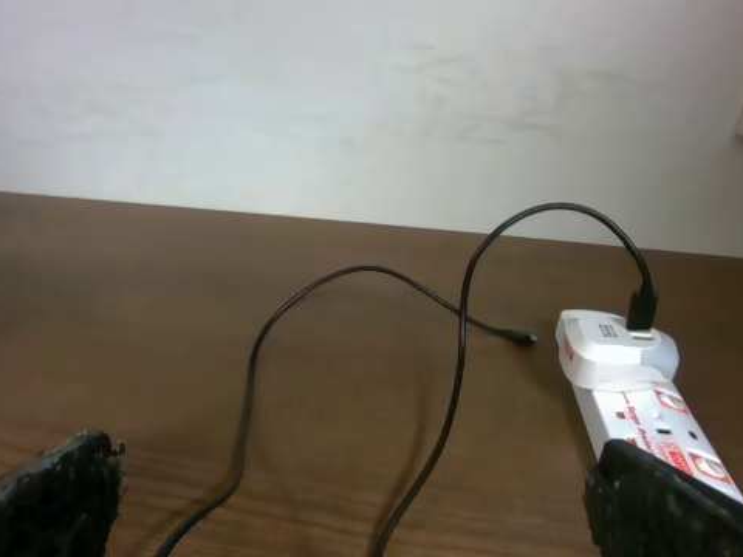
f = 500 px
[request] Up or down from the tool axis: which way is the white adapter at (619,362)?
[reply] Down.
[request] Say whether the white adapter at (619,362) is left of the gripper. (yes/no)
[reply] No.
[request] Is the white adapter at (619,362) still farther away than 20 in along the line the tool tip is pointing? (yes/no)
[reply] No.
